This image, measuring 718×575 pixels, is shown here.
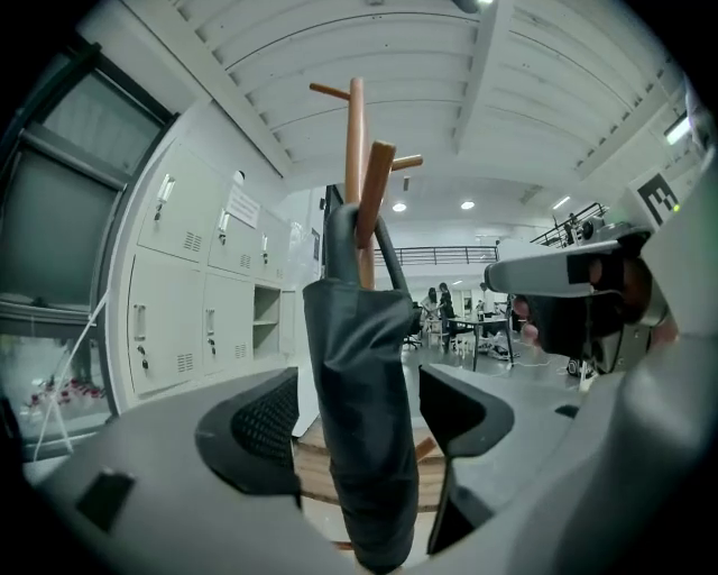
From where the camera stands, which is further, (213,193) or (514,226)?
(514,226)

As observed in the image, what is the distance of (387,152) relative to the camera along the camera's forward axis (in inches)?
3.80

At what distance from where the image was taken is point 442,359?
2.80 metres

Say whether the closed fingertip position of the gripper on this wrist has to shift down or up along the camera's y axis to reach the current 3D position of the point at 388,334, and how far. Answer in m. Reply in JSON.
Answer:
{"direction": "up", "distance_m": 0.024}

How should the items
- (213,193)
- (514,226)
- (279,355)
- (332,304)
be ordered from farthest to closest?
(514,226) > (279,355) > (213,193) > (332,304)

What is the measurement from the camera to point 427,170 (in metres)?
1.51

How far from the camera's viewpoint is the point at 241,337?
72.3cm

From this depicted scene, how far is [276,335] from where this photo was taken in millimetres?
1093

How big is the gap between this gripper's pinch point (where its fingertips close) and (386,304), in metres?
0.04

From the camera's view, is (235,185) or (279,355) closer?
(235,185)

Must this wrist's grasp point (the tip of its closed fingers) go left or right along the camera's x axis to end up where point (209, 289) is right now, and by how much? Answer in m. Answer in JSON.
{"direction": "left", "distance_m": 0.626}

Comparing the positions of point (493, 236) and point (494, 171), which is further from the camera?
point (493, 236)

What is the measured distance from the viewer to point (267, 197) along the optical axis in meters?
1.46

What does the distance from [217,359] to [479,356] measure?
11.947 feet

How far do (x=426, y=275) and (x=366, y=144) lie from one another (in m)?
6.08

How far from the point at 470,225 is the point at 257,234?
7.17 m

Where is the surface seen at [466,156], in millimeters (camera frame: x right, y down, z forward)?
(1079, -1328, 1309)

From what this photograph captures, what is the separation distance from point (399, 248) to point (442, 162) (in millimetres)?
4615

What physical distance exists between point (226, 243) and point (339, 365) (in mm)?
843

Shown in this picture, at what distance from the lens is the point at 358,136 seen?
18.8cm

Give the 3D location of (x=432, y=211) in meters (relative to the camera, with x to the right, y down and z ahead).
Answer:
(2.690, -2.798, 5.743)

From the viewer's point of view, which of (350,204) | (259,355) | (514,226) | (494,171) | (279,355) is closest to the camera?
(350,204)

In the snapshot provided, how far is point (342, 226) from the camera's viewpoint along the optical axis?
0.13 metres

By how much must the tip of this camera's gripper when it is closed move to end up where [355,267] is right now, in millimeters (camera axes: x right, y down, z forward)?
(-12, -67, 15)

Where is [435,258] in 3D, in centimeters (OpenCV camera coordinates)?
(270.9, -99.8, 574.3)

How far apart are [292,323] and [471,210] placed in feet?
23.83

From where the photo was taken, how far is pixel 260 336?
1.11m
